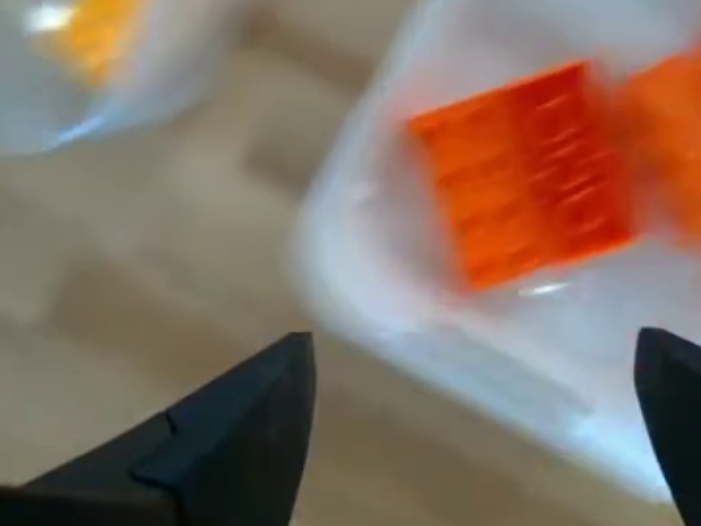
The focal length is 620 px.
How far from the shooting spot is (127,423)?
0.872ft

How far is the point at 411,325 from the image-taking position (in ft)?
0.812

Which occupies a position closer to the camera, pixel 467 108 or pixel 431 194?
pixel 467 108

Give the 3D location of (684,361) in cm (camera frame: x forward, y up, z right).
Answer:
(8.6, -1.4, 4.9)

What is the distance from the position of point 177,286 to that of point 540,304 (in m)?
0.143

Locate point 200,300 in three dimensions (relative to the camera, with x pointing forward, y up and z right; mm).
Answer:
(254, -15, -58)

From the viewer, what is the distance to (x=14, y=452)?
0.895 ft

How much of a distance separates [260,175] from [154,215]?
0.044 metres

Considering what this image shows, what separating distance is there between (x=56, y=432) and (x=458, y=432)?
0.538 ft

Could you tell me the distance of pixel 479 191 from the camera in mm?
206

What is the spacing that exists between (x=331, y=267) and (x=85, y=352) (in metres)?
0.105

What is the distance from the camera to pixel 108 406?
26.5 cm

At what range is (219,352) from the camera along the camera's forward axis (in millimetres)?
257

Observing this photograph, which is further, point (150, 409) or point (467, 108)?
point (150, 409)

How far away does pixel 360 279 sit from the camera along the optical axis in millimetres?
246

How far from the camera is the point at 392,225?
0.792 feet

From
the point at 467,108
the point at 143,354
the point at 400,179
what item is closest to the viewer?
the point at 467,108

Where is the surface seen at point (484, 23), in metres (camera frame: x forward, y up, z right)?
(0.217, 0.086, 0.048)

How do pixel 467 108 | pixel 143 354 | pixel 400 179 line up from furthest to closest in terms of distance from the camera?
pixel 143 354 → pixel 400 179 → pixel 467 108

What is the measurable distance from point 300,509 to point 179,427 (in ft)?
0.689

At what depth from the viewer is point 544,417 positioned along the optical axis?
0.816 ft

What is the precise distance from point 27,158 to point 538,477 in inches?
9.40

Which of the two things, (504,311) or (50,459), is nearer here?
(504,311)
